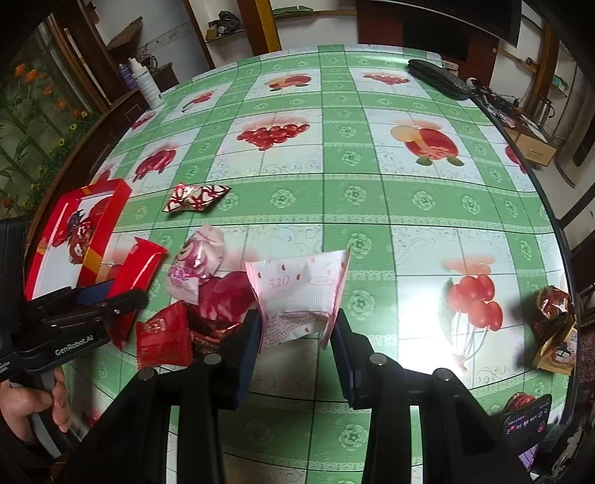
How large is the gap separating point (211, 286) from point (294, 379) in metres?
0.10

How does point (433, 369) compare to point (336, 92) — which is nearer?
point (433, 369)

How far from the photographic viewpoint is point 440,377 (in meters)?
0.06

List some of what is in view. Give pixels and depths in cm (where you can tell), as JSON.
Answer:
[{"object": "black remote", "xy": [438, 78]}, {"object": "white bottle", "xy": [147, 87], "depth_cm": 37.0}]

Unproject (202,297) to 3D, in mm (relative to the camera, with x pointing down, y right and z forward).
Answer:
(35, -78, 183)

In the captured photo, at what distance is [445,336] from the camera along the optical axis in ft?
0.45

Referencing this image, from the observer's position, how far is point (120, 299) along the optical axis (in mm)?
151

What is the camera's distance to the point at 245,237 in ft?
0.66

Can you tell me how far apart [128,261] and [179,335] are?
11.0 cm

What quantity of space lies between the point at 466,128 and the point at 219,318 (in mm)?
400

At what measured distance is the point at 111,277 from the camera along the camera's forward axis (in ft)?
0.70

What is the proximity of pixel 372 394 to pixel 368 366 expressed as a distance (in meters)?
0.01

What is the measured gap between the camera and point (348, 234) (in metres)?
0.18

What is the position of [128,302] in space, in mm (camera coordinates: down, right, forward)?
(39, -142, 158)

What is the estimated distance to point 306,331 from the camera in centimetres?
11.3

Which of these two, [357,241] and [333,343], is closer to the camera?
[333,343]

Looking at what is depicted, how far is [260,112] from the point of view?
0.966ft

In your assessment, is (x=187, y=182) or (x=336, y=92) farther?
(x=336, y=92)
